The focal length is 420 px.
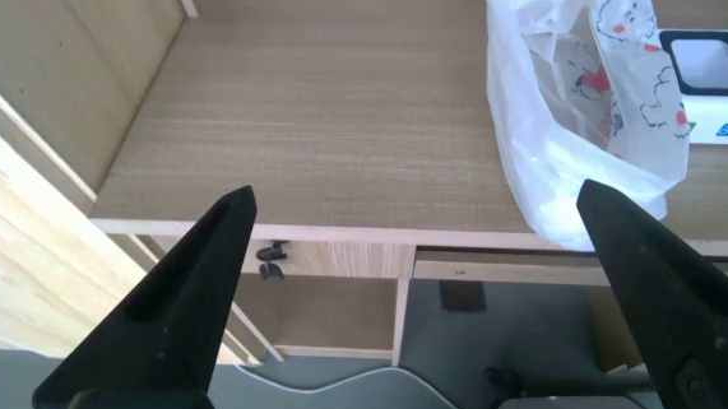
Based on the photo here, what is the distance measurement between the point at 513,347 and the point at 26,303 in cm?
98.2

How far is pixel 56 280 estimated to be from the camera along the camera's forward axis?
574mm

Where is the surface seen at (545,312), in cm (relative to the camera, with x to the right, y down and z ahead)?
(46.6, 28.0, 104.7)

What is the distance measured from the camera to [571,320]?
1.036 m

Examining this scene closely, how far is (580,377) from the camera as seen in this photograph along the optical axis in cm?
95.7

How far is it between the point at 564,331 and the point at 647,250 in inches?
42.17

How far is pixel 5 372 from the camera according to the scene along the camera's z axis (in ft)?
3.384

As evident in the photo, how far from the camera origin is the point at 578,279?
1.662 feet

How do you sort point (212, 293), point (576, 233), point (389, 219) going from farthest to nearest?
1. point (389, 219)
2. point (576, 233)
3. point (212, 293)

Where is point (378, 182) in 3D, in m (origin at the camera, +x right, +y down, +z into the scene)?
(0.014, -0.021, 0.416)

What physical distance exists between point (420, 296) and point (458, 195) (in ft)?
2.359

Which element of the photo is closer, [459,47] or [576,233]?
[576,233]

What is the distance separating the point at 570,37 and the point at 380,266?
0.376 m

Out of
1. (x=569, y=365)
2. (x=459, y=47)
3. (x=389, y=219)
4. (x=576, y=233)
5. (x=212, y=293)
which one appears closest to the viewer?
(x=212, y=293)

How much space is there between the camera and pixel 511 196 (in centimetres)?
40.5

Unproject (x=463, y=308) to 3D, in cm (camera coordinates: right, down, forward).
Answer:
(25.6, 27.0, 105.7)

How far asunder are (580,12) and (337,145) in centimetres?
34.8

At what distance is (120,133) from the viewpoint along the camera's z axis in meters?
0.454

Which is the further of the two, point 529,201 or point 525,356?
point 525,356

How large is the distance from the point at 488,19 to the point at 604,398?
0.928m

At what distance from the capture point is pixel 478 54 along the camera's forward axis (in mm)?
530

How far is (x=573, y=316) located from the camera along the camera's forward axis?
1040 mm

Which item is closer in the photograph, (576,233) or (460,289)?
(576,233)
